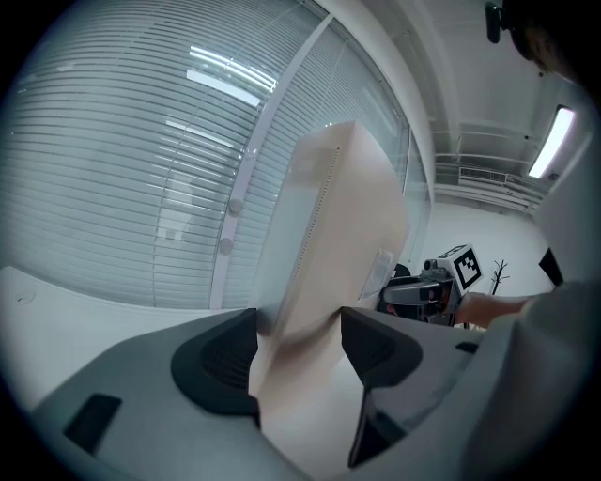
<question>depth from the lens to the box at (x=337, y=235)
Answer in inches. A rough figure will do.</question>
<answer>Approximately 3 in.</answer>
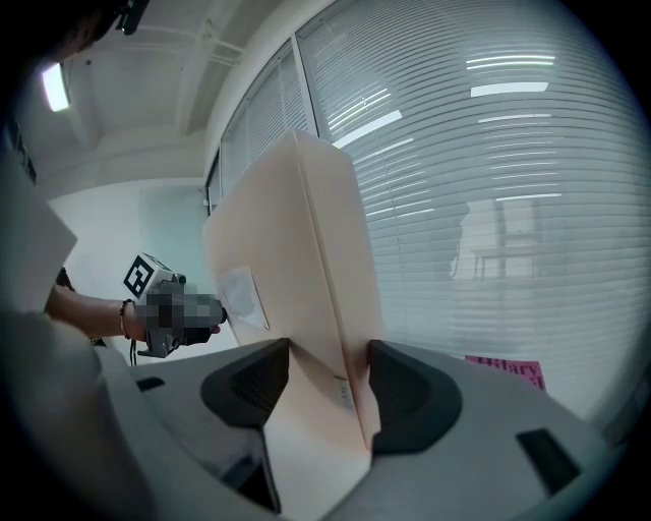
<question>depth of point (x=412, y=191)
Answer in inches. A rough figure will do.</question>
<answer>Approximately 12 in.</answer>
